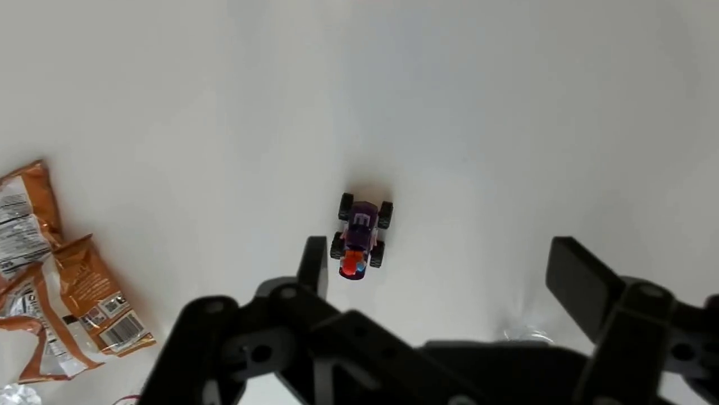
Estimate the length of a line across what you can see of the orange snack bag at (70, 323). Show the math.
Real size ≈ 12.3 cm
Edge pixels: (44, 261), (90, 369)
Size in the image = sqrt((90 - 44)^2 + (369 - 261)^2) = 117 px
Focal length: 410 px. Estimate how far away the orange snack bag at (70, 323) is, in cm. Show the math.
Depth = focal length * real size / size in the image = 410 * 12.3 / 117 = 43.1 cm
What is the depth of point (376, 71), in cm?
40.4
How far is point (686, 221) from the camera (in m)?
0.39
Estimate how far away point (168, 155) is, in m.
0.44
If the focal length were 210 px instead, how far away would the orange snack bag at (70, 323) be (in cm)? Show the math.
Depth = focal length * real size / size in the image = 210 * 12.3 / 117 = 22.1 cm
